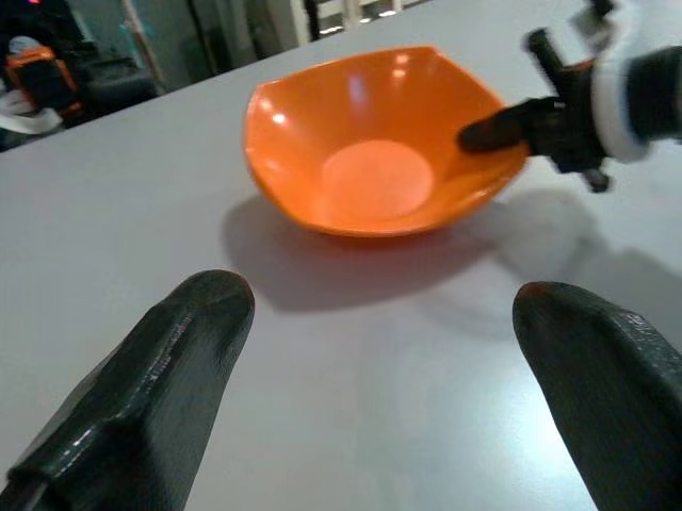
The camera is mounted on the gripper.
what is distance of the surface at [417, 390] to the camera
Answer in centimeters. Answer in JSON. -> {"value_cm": 20.6}
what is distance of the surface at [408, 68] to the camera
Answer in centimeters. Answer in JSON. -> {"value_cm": 35.7}
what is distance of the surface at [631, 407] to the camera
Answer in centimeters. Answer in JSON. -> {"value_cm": 6.4}
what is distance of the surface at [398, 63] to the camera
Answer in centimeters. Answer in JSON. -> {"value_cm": 35.7}
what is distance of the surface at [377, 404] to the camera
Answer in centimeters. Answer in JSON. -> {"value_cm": 20.4}
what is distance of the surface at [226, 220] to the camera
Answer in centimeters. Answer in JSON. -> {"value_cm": 34.5}
